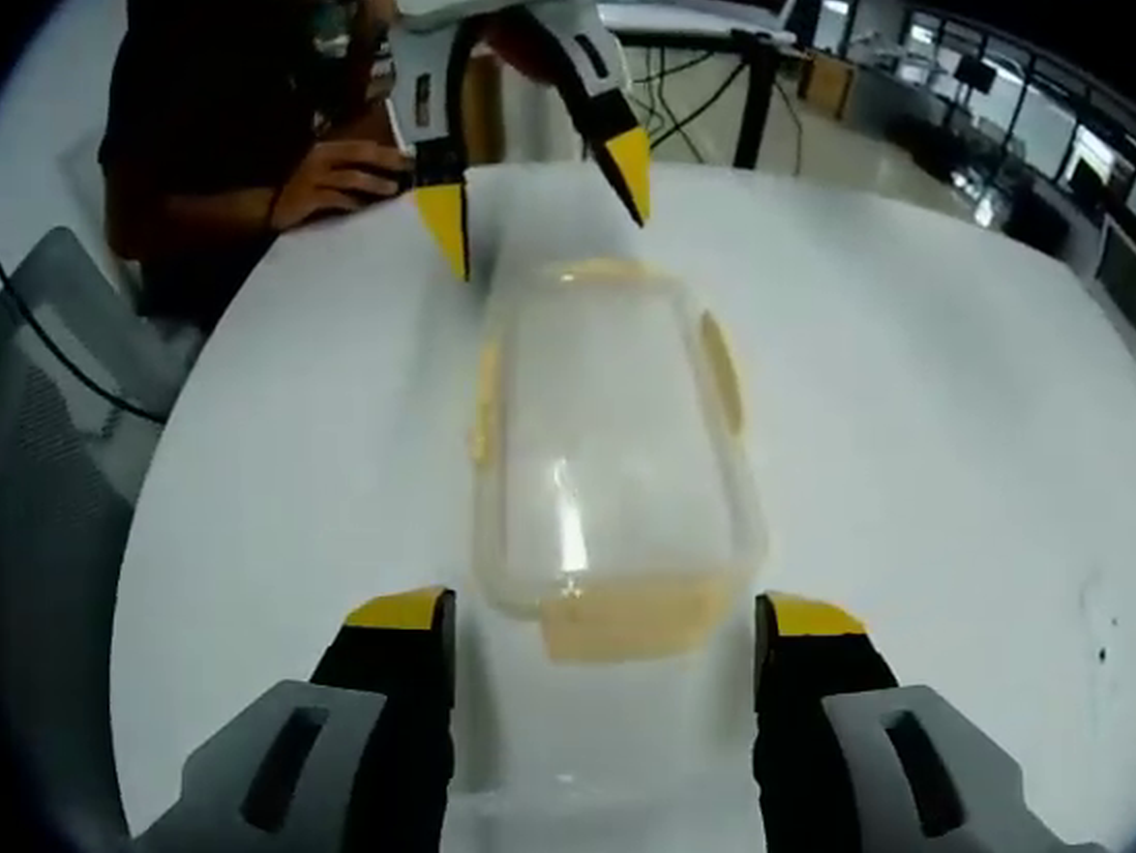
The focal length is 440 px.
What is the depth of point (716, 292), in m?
0.249
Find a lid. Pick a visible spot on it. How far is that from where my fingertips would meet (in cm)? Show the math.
Where the fingertips would meet: at (633, 582), depth: about 12.8 cm
Lid: at (617, 537), depth: about 15.9 cm
Ahead = object depth - fingertip depth = 15.9 - 12.8 = 3.1 cm
Right of the fingertips: about -0.4 cm
Down from the fingertips: about -0.5 cm
Straight-line distance = sqrt(ahead^2 + right^2 + down^2) = sqrt(3.1^2 + (-0.4)^2 + (-0.5)^2) = 3.2 cm
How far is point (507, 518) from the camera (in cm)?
16.2
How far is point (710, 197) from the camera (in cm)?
33.0
